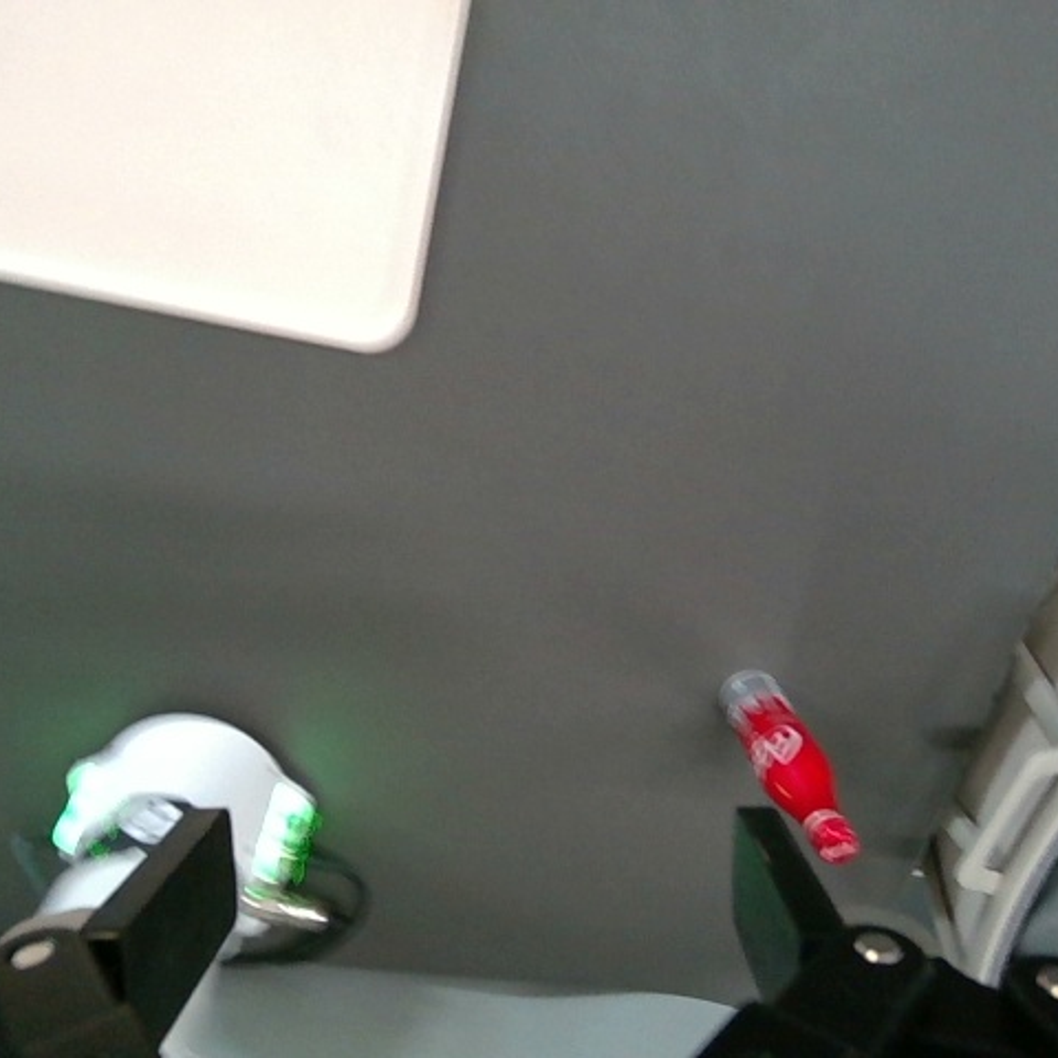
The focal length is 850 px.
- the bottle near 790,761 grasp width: 5.2 cm
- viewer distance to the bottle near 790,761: 61.3 cm
